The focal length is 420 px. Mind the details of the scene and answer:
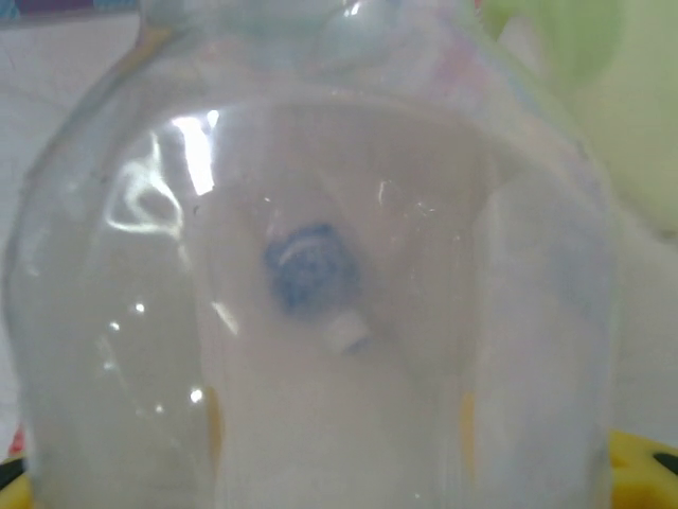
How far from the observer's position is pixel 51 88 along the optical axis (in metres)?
0.42

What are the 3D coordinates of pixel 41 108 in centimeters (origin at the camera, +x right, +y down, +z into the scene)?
(-28.6, -14.4, 40.4)

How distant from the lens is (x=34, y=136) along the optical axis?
384 millimetres

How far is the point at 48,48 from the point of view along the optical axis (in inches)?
17.65

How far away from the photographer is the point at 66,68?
0.44m

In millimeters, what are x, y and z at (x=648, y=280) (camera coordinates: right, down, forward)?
(307, 24, 401)

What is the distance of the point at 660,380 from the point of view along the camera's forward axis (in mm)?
350

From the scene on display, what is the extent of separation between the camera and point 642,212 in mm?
428

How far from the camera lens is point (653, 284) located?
0.40 meters

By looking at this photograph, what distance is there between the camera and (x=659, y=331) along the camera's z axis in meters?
0.38

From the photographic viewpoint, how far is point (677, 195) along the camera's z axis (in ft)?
1.34

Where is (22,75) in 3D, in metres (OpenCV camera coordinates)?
(-0.318, -0.184, 0.421)
